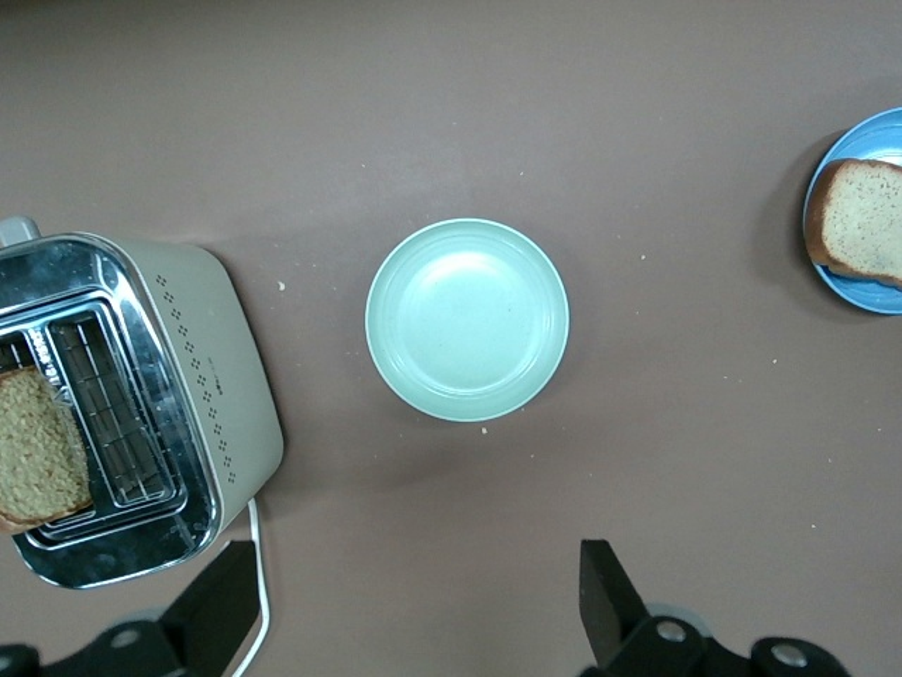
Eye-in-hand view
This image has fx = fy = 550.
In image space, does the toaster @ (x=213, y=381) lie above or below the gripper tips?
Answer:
above
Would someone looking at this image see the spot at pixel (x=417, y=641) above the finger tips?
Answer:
no
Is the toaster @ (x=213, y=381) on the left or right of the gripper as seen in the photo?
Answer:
left
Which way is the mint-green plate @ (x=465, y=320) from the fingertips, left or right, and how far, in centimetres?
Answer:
2.0 to the right
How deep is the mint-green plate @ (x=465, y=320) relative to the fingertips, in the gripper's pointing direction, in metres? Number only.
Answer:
0.393
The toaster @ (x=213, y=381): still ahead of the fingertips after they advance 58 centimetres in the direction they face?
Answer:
no
